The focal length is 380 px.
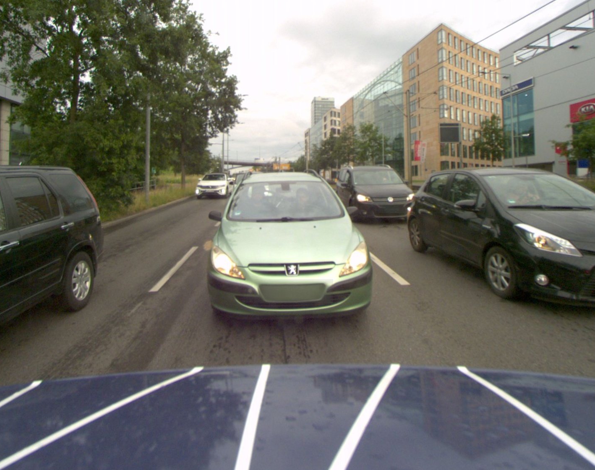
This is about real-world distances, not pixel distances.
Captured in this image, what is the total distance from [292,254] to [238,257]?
0.54m

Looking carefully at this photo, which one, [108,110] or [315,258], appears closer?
[315,258]

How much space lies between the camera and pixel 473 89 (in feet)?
249

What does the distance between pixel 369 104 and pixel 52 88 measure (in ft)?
84.3

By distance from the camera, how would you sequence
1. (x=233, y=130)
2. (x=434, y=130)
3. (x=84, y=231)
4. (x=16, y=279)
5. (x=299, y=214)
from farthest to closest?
(x=434, y=130), (x=233, y=130), (x=299, y=214), (x=84, y=231), (x=16, y=279)

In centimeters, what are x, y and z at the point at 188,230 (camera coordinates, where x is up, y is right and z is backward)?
(15, -315, -1089)

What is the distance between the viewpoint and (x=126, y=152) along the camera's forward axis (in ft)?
40.4

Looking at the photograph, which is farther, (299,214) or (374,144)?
(374,144)

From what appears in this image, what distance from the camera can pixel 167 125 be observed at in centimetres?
2431

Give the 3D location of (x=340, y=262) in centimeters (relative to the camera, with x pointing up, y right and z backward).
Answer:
(-24, 40, -384)

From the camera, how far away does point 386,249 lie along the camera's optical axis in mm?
8062

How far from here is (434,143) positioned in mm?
73153

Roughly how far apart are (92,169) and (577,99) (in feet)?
164

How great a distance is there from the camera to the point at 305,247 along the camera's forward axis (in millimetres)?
4025

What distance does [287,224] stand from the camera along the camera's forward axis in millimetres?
5568

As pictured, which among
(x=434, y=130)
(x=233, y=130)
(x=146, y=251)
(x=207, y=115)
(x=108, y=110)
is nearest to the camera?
(x=146, y=251)

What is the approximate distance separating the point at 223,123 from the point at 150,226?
670 inches

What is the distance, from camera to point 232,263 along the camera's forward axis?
380 centimetres

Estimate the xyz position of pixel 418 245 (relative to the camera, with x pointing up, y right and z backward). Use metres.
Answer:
(-0.14, 2.10, -7.06)

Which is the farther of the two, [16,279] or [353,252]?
[353,252]

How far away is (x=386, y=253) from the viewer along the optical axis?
771 centimetres

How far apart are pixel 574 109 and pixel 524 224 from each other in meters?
49.1

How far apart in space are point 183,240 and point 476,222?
22.0 ft
